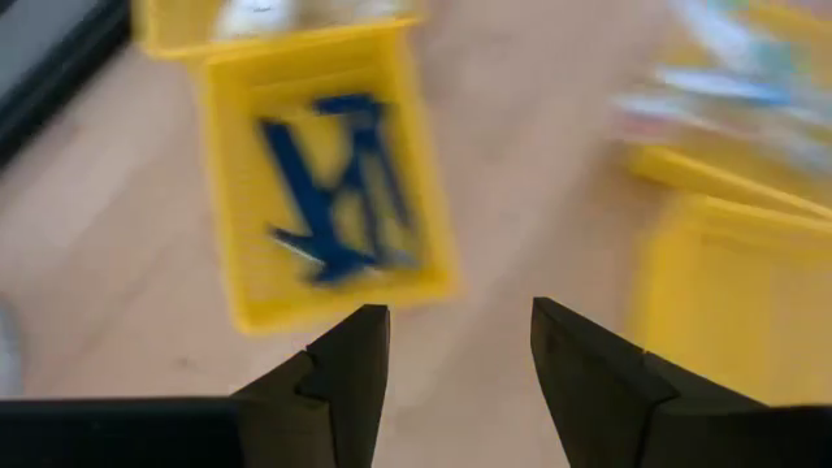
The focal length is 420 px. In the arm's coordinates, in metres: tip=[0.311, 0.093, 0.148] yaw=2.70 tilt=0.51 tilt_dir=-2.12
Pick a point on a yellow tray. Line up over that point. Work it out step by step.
Yellow tray: at (735, 280)
Where the gripper would land: (422, 308)
Error right in the image: about 0.196 m
Error up in the image: about 0.016 m
Image right, in the arm's axes = (cos(yaw), sin(yaw)) = (cos(2.70), sin(2.70)) = (-0.904, 0.427)
Image up, in the arm's axes = (-sin(yaw), cos(yaw)) = (-0.427, -0.904)
Move = error right * image right + error up * image up = 0.196 * (-0.904, 0.427) + 0.016 * (-0.427, -0.904) = (-0.184, 0.069) m
Target = tip + move = (0.311, 0.093) + (-0.184, 0.069) = (0.127, 0.162) m
Length of the move = sqrt((-0.184)^2 + 0.069^2) = 0.197 m
Lined up to begin with (within 0.02 m)? 0.197 >= 0.02, so no
